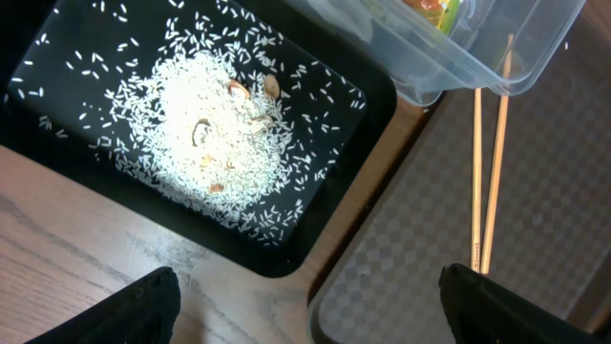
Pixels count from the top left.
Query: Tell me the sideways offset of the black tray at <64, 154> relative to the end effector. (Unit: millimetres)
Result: left 188 millimetres
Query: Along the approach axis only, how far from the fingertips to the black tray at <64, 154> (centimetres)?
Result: 14.8 centimetres
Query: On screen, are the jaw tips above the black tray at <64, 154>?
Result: no
